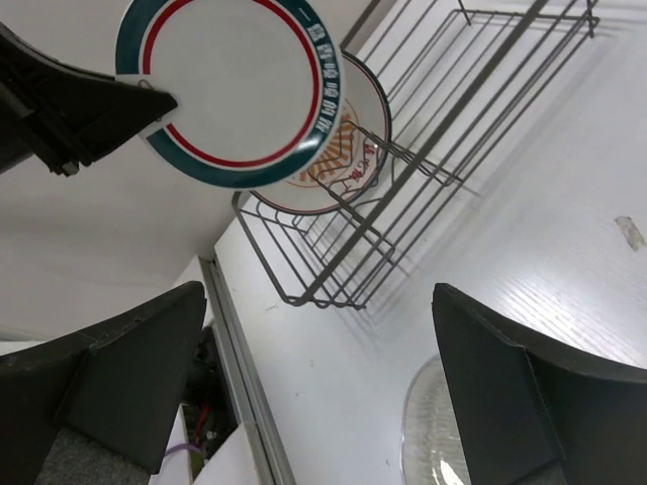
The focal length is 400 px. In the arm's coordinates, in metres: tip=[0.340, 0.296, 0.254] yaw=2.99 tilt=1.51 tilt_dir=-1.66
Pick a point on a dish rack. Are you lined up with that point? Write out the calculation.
Dish rack: at (304, 253)
Going straight down, the gripper lands at: (536, 403)
Offset right in the image ≈ -0.253 m
Offset up in the image ≈ 0.240 m
Image right, in the arm's axes = (cos(yaw), sin(yaw)) = (cos(2.99), sin(2.99)) = (-0.989, 0.151)
Image up, in the arm's axes = (-sin(yaw), cos(yaw)) = (-0.151, -0.989)
Move = offset right · image right + offset up · image up = -0.253 · (-0.989, 0.151) + 0.240 · (-0.151, -0.989) = (0.214, -0.276) m
Goal = tip + move = (0.340, 0.296) + (0.214, -0.276) = (0.554, 0.020) m
Distance to move = √(0.214² + (-0.276)²) = 0.349 m
Lined up (within 0.02 m)? 0.349 ≥ 0.02, so no
